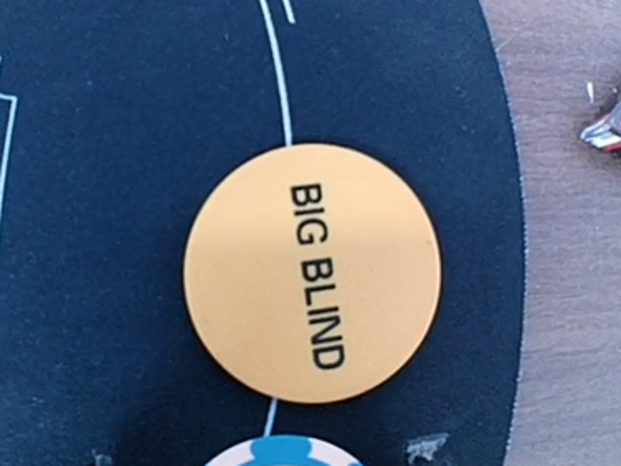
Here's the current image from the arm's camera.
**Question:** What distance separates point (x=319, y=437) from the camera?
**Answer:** Around 0.103 m

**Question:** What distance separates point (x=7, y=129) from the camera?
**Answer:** Around 0.099 m

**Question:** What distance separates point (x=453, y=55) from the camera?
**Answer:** Around 0.117 m

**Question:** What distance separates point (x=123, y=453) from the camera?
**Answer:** Around 0.097 m

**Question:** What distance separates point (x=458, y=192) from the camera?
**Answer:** Around 0.113 m

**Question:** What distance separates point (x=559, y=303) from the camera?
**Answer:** Around 0.118 m

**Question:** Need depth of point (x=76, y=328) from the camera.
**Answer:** Around 0.098 m

